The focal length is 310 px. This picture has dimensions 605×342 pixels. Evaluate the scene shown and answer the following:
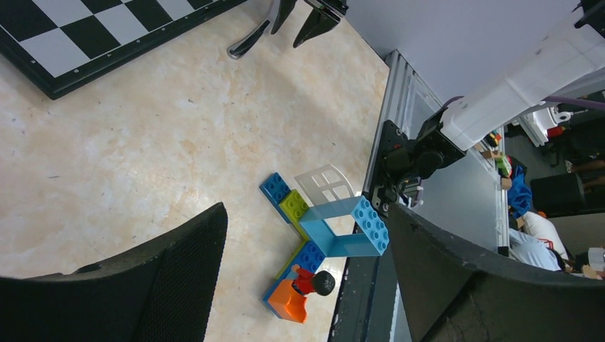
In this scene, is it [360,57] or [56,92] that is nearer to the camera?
[56,92]

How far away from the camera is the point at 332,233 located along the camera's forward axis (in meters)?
0.423

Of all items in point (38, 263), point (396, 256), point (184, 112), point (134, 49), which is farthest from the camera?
point (184, 112)

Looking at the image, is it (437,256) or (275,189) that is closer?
(437,256)

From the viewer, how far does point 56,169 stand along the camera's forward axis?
26.9 cm

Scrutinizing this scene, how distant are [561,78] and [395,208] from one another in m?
0.341

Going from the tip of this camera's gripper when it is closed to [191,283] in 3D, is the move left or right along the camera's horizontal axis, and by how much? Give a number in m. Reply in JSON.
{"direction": "left", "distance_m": 0.039}

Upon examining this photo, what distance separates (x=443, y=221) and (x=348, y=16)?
506mm

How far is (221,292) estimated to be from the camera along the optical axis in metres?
0.336

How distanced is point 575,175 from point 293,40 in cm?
413.6

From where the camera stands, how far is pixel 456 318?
80 mm

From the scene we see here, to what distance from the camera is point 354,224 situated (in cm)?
50.2

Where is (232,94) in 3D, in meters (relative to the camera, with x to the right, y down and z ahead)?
(-0.100, -0.101, 0.407)

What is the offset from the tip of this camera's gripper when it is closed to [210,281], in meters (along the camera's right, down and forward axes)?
(-0.039, 0.025, -0.026)

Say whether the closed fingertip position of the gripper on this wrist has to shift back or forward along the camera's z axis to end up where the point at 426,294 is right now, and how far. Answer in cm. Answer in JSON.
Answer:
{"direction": "back", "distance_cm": 5.0}

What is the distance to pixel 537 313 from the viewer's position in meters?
0.052

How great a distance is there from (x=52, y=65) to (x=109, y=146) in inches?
3.23

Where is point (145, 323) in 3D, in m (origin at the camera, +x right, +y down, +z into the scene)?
(-0.040, 0.037, 0.075)

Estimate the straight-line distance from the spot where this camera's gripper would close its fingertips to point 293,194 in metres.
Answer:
0.258

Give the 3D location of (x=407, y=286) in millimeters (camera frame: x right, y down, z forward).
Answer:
(38, 44, 118)

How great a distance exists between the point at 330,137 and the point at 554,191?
13.076ft

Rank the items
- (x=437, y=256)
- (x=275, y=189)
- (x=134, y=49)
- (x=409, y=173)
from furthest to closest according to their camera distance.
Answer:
(x=409, y=173), (x=275, y=189), (x=134, y=49), (x=437, y=256)

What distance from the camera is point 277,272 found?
38.6 centimetres

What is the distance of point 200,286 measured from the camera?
0.111 metres

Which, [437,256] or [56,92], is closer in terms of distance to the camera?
[437,256]

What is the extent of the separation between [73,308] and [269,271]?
0.342m

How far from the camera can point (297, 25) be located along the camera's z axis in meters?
0.527
